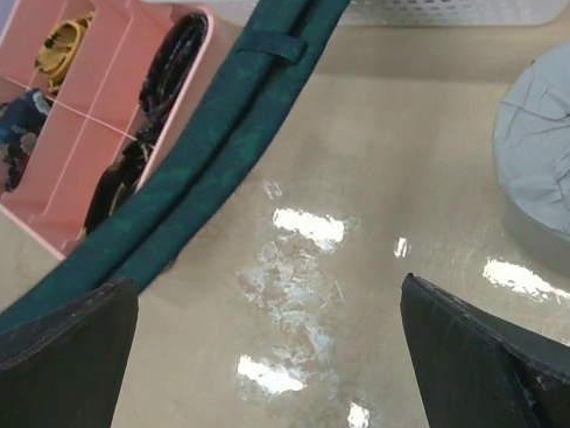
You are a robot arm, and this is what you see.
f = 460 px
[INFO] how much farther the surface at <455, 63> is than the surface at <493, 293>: 0.046 meters
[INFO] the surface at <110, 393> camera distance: 0.121 meters
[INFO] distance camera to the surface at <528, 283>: 0.287 meters
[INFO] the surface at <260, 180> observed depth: 0.400 meters
